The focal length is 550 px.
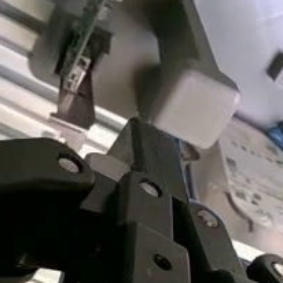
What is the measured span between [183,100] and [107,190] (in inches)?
4.00

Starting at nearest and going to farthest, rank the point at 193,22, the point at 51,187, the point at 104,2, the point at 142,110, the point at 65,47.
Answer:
the point at 51,187, the point at 104,2, the point at 193,22, the point at 65,47, the point at 142,110

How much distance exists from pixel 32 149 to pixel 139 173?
2.6cm

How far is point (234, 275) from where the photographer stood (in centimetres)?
10.0

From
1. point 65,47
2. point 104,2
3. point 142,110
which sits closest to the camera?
point 104,2

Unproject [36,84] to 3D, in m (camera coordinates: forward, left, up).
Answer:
(0.366, 0.071, 0.038)

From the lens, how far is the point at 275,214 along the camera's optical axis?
11.18 inches

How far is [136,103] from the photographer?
1.206 feet

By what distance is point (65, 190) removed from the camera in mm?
108

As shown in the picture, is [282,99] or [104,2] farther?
[282,99]

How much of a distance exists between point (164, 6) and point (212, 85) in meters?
0.14

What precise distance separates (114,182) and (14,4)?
0.24 metres

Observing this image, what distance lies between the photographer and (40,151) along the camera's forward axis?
11.3 cm

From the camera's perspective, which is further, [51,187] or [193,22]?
[193,22]

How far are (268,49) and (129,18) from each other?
90mm

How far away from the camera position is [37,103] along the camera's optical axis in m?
0.37

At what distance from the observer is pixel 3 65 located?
0.36 m

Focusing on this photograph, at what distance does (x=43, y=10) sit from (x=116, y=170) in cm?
23.5

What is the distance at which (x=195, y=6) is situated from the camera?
1.103 feet

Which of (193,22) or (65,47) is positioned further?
(65,47)

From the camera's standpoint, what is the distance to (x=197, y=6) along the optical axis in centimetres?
33.6

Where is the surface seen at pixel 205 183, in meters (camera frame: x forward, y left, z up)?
(0.275, -0.032, -0.021)

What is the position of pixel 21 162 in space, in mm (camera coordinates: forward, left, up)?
(105, 23, -4)
